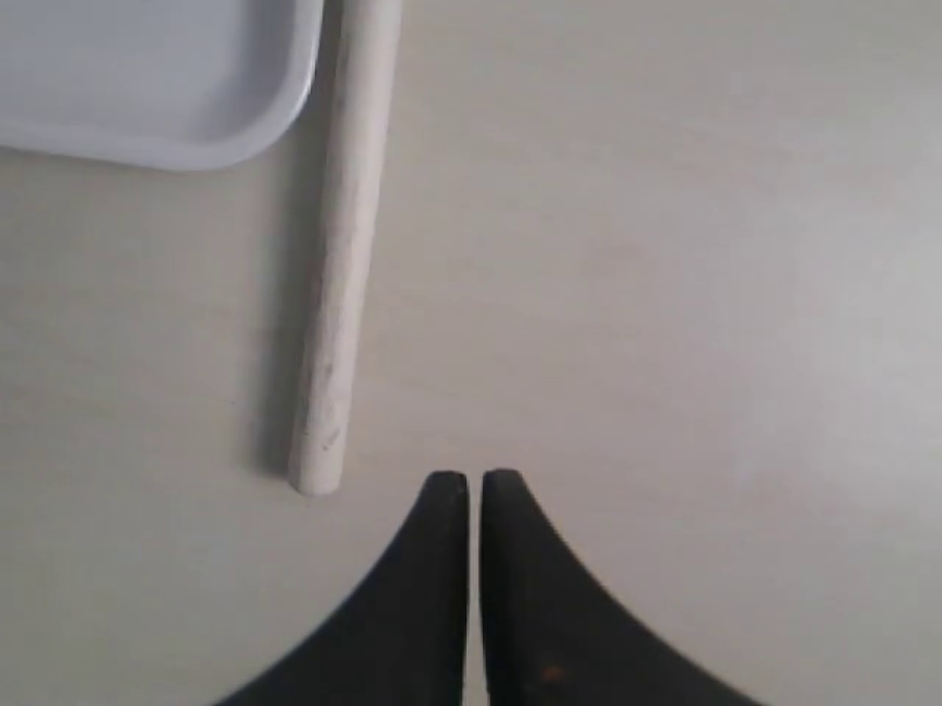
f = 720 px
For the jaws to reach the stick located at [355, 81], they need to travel 3.0 cm to the left, 6.7 cm up and 9.7 cm forward.
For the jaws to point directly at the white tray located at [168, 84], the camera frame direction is up.
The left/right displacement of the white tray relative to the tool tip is 7.5 cm to the left.
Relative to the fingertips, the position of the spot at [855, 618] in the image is lower.
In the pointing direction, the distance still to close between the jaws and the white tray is 9.3 cm.
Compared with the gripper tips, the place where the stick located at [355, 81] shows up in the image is higher.
